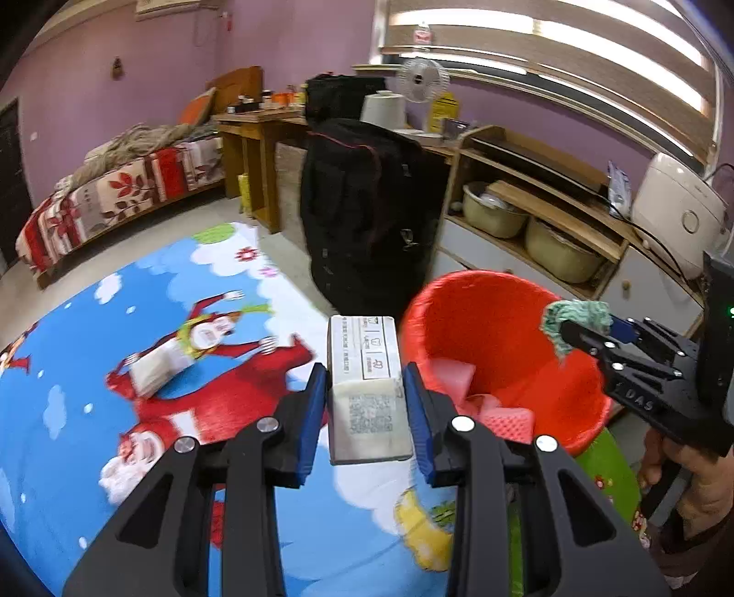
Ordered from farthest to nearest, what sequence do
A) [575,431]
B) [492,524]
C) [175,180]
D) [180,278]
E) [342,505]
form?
[175,180], [180,278], [575,431], [342,505], [492,524]

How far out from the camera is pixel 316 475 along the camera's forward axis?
0.636 ft

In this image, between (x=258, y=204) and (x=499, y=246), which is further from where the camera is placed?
(x=258, y=204)

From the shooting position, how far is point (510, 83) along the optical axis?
2.039ft

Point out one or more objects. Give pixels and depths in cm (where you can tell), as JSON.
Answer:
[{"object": "crumpled white tissue", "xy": [114, 471]}, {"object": "white tissue pack", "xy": [156, 365], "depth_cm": 21.9}, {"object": "blue cartoon tablecloth", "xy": [82, 349]}, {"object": "cloth", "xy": [573, 317], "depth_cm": 17.9}, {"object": "small white carton", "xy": [364, 372], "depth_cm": 11.5}, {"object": "red bin", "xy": [477, 294], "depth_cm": 36.0}]

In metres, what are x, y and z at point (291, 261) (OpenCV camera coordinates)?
(-0.380, -0.207, 1.418)

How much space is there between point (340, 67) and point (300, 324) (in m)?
1.482

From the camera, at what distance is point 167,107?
203.9 cm

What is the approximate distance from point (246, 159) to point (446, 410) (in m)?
1.771

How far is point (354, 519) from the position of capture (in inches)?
6.64

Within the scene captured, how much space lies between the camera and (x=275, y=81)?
1.504 meters

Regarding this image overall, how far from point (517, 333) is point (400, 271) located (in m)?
0.555

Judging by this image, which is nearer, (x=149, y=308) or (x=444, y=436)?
(x=444, y=436)

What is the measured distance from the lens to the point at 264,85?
1612 mm

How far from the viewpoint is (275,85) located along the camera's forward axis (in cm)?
152.7

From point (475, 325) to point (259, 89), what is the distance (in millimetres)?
2318

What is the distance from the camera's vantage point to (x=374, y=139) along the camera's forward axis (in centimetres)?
69.8

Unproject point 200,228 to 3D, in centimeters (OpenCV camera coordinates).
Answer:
(-112.7, -50.2, 164.6)
